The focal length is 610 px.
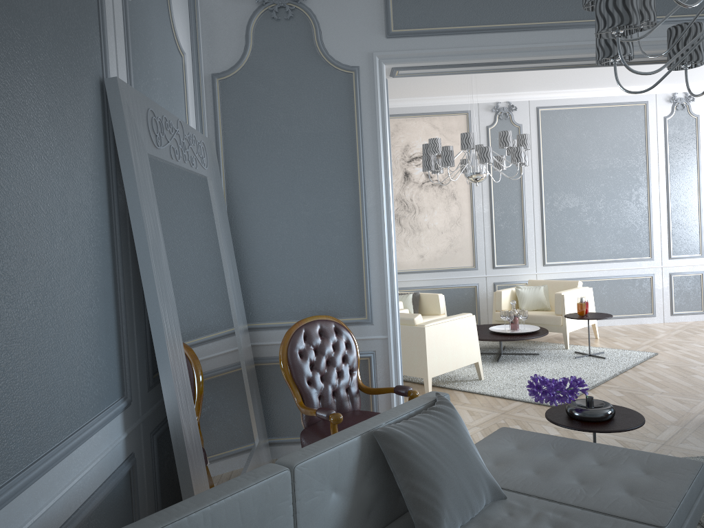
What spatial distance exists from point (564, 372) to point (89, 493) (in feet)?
13.7

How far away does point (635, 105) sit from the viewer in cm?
704

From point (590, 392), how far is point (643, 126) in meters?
3.96

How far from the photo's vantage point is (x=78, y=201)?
5.58ft

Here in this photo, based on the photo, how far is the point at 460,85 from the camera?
6.45 m

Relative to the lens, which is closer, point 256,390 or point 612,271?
point 256,390

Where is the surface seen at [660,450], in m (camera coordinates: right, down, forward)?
(1.66, 1.06, 3.29)

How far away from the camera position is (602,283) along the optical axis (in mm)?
7110

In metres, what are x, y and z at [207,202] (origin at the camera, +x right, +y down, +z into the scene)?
(-0.70, -0.25, 2.96)

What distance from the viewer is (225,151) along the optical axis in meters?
3.40

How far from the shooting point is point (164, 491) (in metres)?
2.31

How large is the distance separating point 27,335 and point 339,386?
196cm

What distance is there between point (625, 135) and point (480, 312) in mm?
2646

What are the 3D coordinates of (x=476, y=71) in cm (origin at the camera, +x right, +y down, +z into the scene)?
(74, -108, 364)

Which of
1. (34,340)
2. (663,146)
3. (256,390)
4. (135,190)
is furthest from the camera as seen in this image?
(663,146)

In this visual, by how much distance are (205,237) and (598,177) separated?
5594 mm

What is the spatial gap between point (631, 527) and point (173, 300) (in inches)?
62.8

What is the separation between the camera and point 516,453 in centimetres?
239

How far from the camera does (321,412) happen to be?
278cm

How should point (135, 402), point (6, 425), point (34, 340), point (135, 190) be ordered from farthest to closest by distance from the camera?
point (135, 402), point (135, 190), point (34, 340), point (6, 425)

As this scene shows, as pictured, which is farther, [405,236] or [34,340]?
[405,236]

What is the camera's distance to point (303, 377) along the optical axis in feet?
10.0

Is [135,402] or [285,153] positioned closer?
[135,402]
